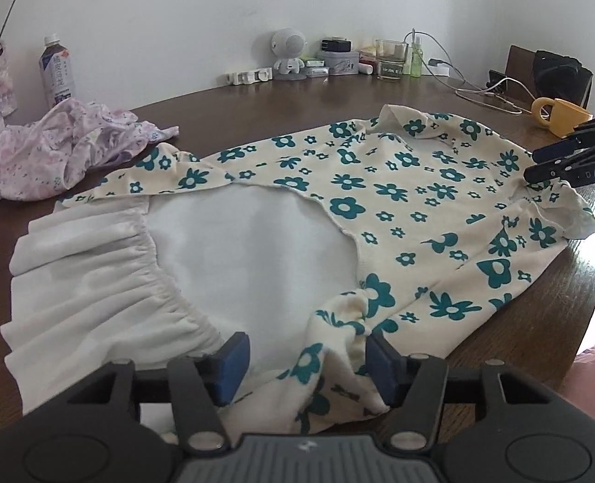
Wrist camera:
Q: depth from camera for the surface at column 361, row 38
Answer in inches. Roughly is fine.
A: 35in
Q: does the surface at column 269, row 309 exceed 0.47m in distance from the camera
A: no
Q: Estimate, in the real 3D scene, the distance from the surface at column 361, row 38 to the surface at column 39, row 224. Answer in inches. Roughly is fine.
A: 39in
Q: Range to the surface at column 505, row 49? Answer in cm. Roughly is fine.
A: 128cm
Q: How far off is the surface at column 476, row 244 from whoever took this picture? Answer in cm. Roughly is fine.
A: 24cm
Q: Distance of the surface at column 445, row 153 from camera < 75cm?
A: yes
